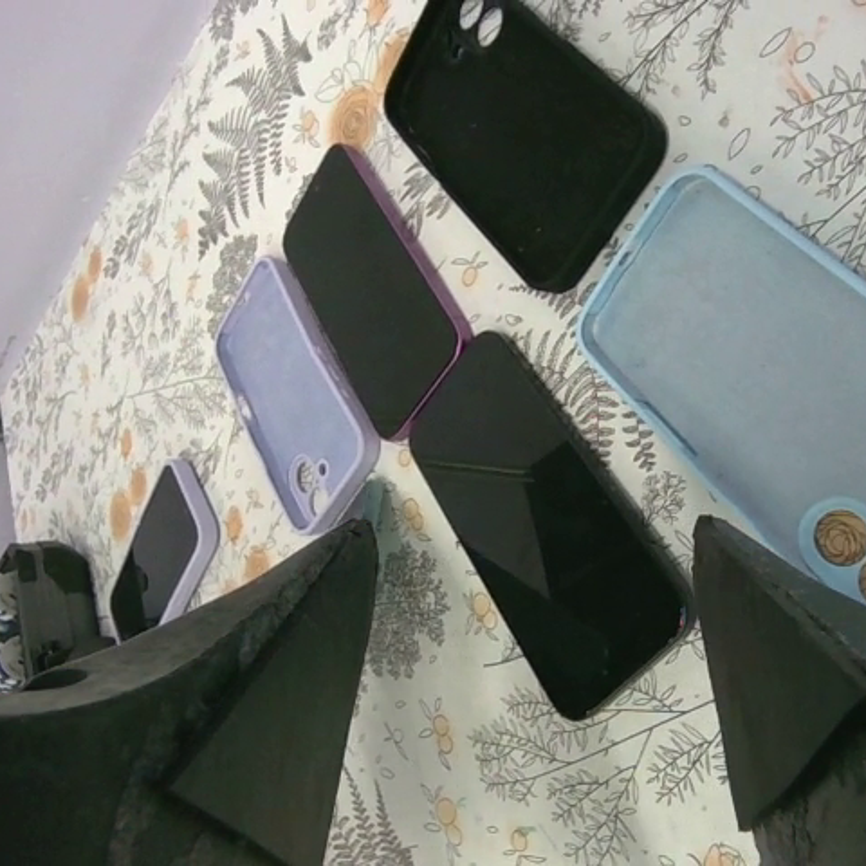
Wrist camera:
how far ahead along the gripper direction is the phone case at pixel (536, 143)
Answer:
8.0in
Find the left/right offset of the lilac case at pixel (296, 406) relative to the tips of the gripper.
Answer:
left by 5.0in
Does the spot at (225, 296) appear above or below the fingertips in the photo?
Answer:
above
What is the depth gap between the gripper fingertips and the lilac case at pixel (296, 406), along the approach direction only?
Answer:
7.8in
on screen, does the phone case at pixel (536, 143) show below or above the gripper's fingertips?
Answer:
above
